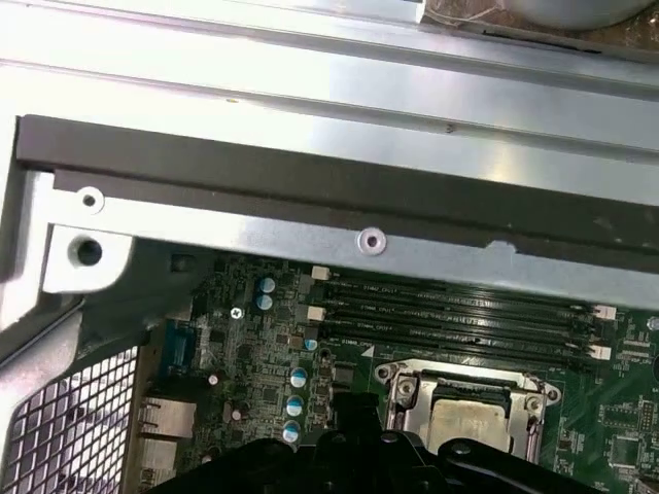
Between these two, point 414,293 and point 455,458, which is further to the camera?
point 414,293

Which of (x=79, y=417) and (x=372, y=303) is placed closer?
(x=79, y=417)

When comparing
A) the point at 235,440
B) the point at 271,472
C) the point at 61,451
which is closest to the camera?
the point at 271,472

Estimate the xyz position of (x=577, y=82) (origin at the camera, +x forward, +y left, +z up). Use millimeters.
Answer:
(250, -155, 105)

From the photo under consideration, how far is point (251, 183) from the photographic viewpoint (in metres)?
0.071

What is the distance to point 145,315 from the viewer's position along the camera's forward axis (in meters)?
0.138

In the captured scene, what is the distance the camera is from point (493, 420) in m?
0.212

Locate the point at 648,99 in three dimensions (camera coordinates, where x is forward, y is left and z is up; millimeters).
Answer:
(252, -200, 95)

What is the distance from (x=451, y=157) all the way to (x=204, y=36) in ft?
0.545

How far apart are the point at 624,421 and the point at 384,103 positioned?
22.6 cm

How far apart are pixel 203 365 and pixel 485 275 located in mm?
182

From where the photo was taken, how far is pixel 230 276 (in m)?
0.219

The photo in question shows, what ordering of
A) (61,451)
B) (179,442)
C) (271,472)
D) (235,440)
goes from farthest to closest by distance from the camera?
(235,440), (179,442), (61,451), (271,472)

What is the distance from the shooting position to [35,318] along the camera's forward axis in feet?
0.254

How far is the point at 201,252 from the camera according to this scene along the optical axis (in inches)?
6.21

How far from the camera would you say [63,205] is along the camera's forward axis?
7.2 cm

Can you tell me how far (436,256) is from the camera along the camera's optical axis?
0.236 ft

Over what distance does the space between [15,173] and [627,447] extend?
0.960 ft

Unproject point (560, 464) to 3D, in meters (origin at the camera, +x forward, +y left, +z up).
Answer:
(0.221, -0.128, -0.116)

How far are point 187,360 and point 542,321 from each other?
0.190 metres

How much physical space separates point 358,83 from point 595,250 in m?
0.204

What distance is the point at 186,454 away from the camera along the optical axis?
21.3 centimetres

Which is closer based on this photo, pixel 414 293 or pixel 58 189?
pixel 58 189
